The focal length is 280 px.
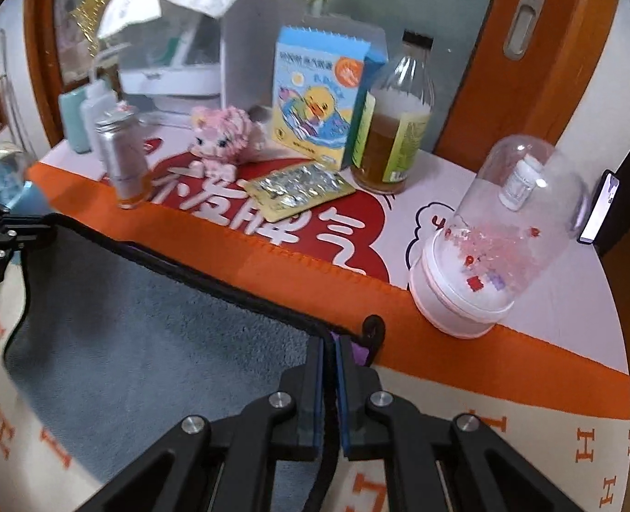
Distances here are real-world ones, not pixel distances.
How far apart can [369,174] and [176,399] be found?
11.66 inches

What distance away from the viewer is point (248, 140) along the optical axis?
30.4 centimetres

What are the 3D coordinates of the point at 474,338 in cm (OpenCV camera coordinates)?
(14.9, 7.6, 22.6)

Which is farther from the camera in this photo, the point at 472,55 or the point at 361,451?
the point at 472,55

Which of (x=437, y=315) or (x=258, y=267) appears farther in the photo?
(x=258, y=267)

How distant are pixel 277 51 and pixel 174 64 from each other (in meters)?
0.163

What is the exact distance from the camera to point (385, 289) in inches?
9.84

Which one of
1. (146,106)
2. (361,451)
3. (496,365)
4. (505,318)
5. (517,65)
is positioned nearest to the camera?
(361,451)

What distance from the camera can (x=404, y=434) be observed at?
6.0 centimetres

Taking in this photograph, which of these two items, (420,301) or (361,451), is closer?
(361,451)

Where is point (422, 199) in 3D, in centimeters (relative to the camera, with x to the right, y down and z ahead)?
(13.9, -7.5, 34.4)

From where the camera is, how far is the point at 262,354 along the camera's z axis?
18.9cm

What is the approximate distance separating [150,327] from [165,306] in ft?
0.072

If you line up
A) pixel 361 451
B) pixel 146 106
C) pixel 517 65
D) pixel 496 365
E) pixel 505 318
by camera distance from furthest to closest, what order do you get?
pixel 146 106 > pixel 517 65 > pixel 505 318 > pixel 496 365 > pixel 361 451

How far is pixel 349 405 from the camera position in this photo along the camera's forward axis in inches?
2.96

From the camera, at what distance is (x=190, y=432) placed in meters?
0.060

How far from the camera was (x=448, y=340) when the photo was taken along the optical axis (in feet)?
0.733

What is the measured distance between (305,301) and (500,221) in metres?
0.165

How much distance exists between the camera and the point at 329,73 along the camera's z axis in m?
0.267

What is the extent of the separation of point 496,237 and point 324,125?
239 millimetres

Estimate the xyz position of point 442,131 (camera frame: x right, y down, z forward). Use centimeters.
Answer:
(22.0, -22.2, 42.3)

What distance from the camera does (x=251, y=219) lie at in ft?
0.939

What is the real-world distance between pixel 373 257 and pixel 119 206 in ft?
0.977
